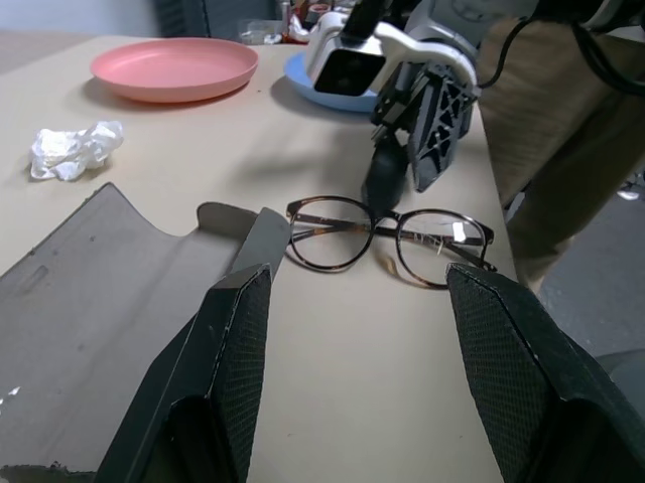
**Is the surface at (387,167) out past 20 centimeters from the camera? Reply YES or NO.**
YES.

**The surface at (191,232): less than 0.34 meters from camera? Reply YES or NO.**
YES.

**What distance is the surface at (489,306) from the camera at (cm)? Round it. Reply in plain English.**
Measured from the camera, the surface at (489,306) is 8 centimeters away.

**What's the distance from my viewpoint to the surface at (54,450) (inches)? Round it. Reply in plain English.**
Along the camera's viewing axis, the surface at (54,450) is 6 inches out.

